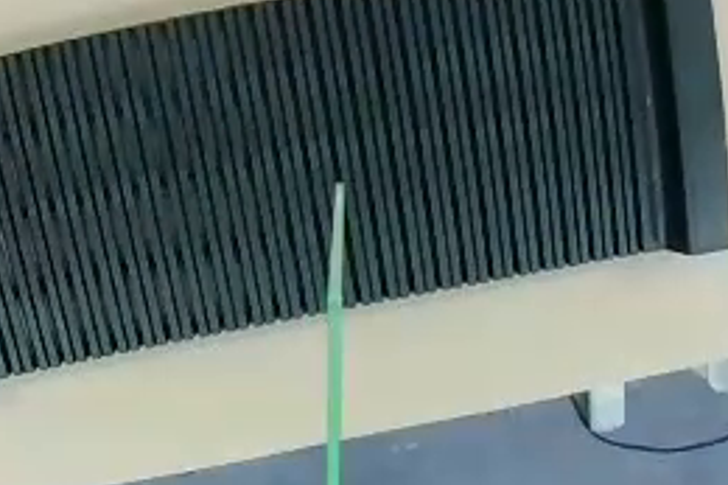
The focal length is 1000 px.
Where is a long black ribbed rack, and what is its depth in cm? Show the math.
Location: (116, 192)
Edge pixels: (266, 3), (321, 289)
Span in pixels = sqrt((321 - 266)^2 + (289 - 3)^2) = 291 px
True span: about 16.3 cm
Depth = focal length * true span / span in pixels = 1000 * 16.3 / 291 = 56.0 cm
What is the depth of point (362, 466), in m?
1.644
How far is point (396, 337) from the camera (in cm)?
60.0
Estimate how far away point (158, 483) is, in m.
1.612
